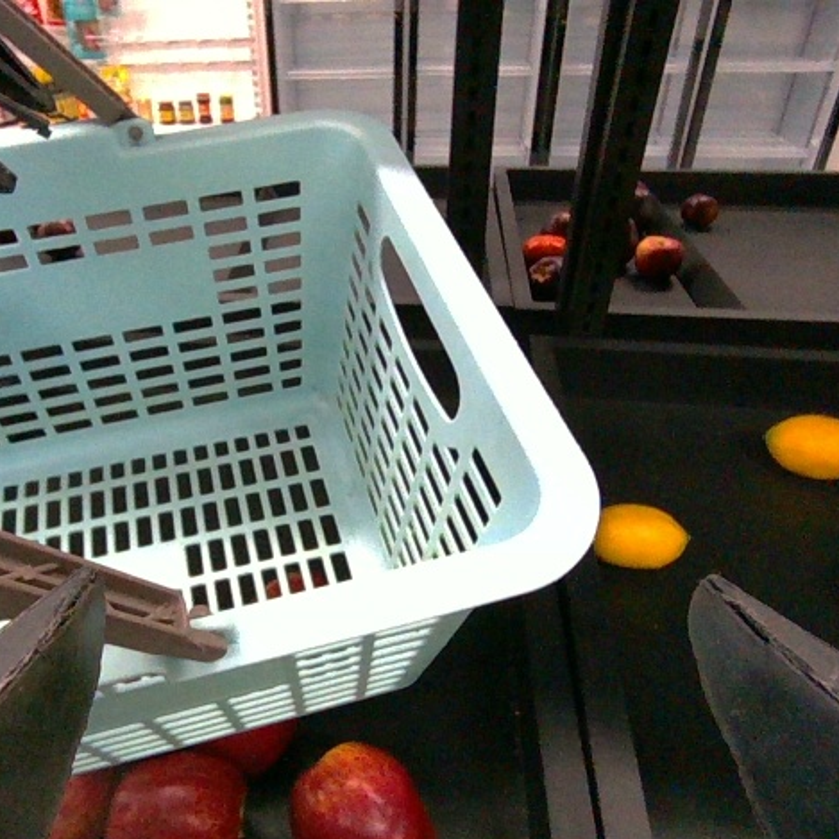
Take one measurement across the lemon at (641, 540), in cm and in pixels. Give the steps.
Real span ≈ 5.5 cm
Endpoints: (641, 505), (641, 567)
Span in pixels = 567 − 505 = 62 px
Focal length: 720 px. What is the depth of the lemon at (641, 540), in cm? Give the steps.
Distance from the camera = focal length × real span ÷ span in pixels = 720 × 5.5 ÷ 62 = 63.9 cm
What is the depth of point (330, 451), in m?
0.491
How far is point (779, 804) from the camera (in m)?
0.083
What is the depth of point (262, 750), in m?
0.442
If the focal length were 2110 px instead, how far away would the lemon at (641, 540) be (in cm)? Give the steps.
Distance from the camera = focal length × real span ÷ span in pixels = 2110 × 5.5 ÷ 62 = 187.2 cm
